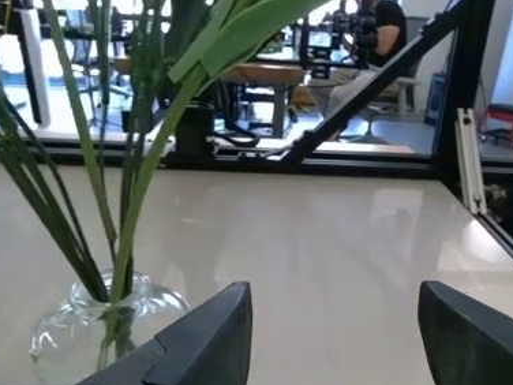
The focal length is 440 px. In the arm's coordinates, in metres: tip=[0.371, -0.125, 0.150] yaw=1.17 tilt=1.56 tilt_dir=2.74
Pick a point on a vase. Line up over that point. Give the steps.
Vase: at (92, 331)
Spot straight below the gripper: below the image
Error right in the image ≈ -0.091 m
Error up in the image ≈ 0.064 m
Image right, in the arm's axes = (cos(yaw), sin(yaw)) = (cos(1.17), sin(1.17)) = (0.390, 0.921)
Image up, in the arm's axes = (-sin(yaw), cos(yaw)) = (-0.921, 0.390)
Move = error right × image right + error up × image up = -0.091 × (0.390, 0.921) + 0.064 × (-0.921, 0.390) = (-0.094, -0.059) m
Target = tip + move = (0.371, -0.125) + (-0.094, -0.059) = (0.277, -0.184) m
Distance to move = √((-0.094)² + (-0.059)²) = 0.111 m
Lined up before moving (within 0.02 m)? 0.111 ≥ 0.02, so no
